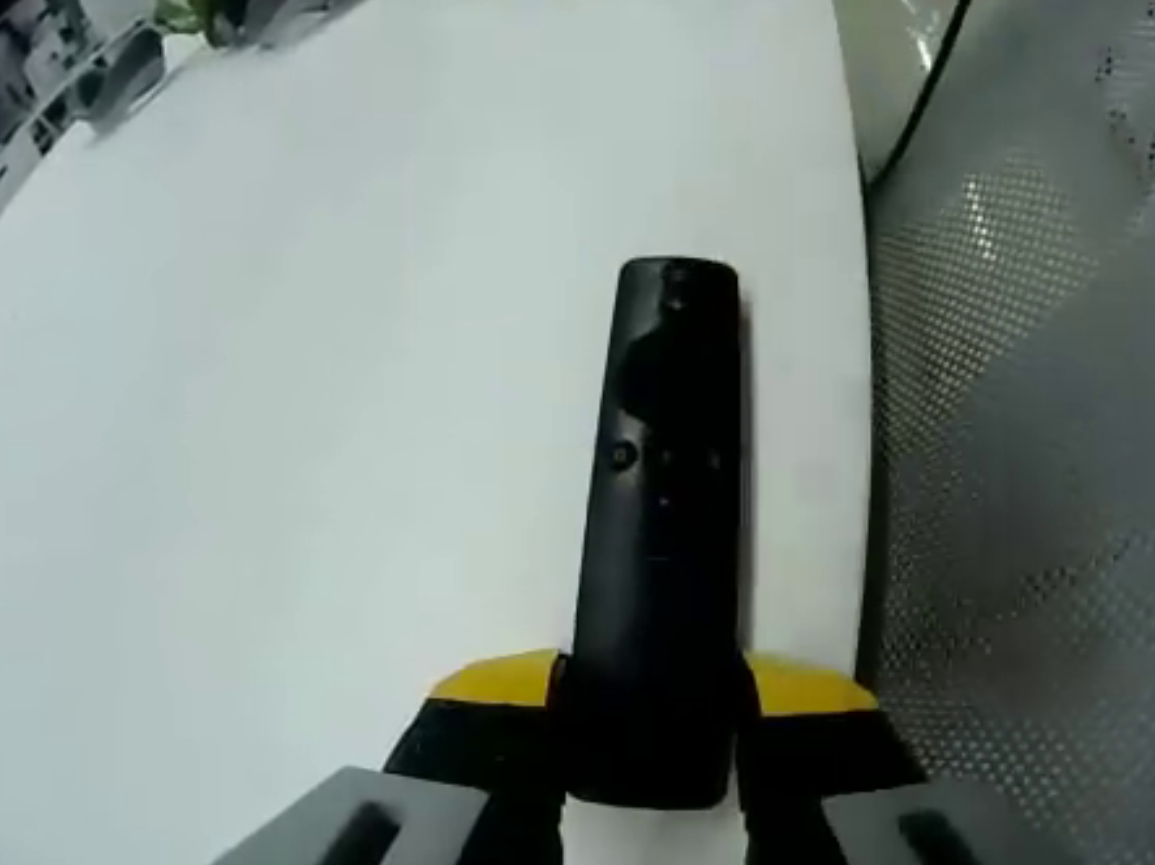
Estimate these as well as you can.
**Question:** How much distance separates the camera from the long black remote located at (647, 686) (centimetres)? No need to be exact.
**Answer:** 10 cm.

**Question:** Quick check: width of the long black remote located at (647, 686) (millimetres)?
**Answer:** 33 mm.

